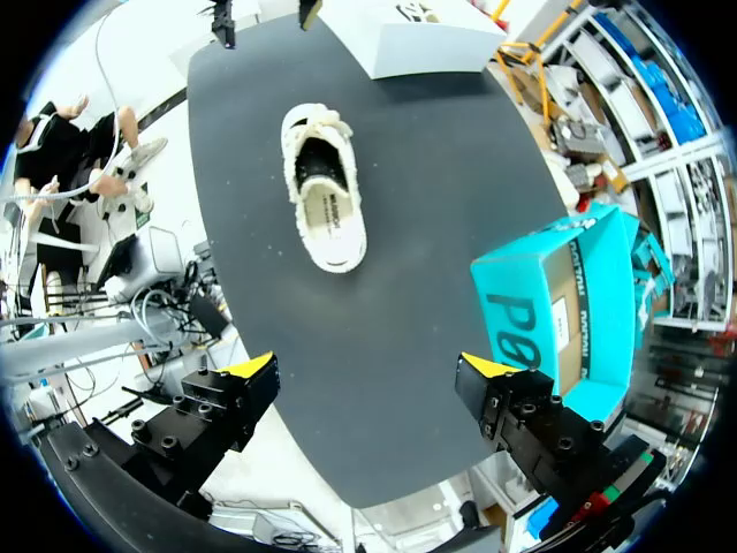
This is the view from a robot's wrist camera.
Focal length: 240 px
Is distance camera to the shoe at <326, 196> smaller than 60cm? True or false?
True

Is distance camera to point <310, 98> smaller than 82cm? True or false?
True

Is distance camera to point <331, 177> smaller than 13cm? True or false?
False

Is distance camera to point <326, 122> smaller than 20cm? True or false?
False

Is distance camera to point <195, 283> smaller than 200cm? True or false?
True

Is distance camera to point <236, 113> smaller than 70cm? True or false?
True

